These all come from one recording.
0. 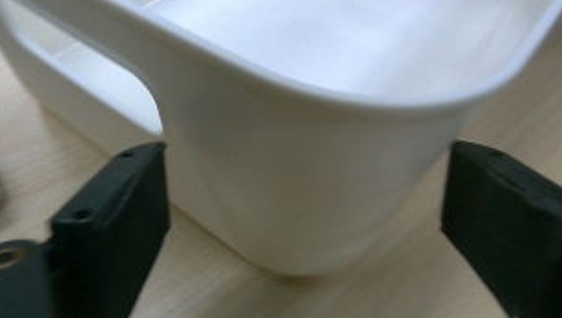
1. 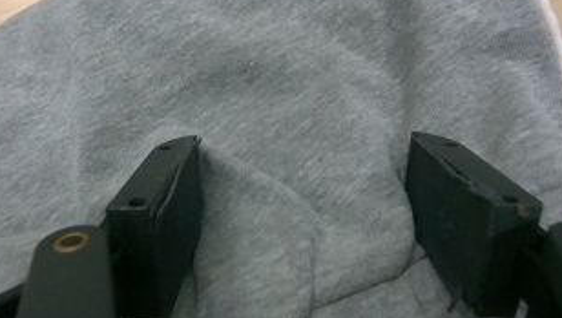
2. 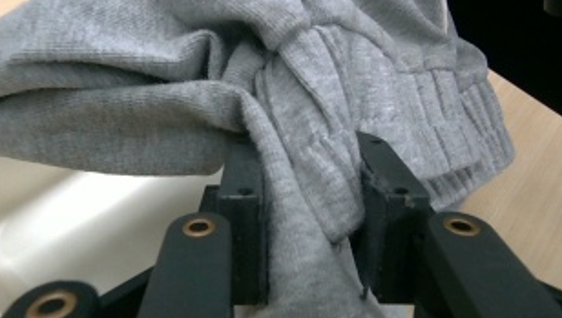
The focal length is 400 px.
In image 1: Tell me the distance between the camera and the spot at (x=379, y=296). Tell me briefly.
It's roughly 3.5 inches from the lens.

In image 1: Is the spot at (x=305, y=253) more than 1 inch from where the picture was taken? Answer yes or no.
yes

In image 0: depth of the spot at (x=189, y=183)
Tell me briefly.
About 4.5 inches.

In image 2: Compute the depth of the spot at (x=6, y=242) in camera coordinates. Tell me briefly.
Close to 8.8 inches.

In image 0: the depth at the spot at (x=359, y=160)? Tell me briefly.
I'd say 2.8 inches.

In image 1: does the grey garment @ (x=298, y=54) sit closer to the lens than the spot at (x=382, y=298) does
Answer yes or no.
no

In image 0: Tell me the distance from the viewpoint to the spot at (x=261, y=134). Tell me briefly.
2.8 inches, roughly.

